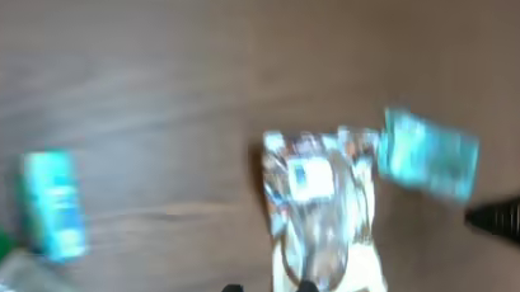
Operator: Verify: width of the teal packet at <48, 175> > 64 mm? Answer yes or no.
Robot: No
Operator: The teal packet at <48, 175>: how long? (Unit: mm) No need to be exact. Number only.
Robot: 74
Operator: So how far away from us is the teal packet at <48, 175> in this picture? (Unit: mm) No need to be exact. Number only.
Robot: 276
